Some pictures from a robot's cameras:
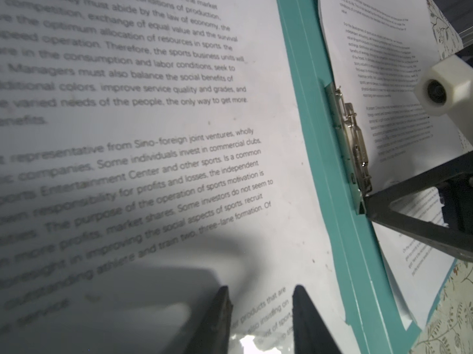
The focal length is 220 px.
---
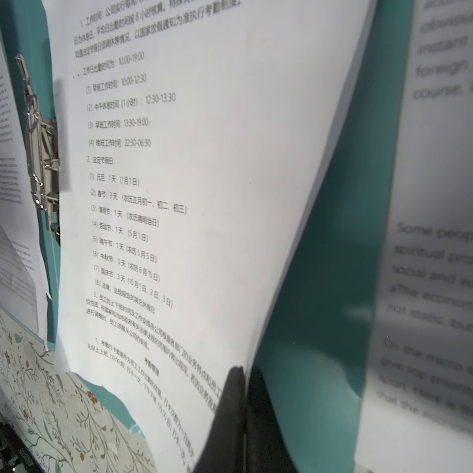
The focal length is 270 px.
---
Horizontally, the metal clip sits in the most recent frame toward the left.
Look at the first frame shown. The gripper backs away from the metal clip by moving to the left.
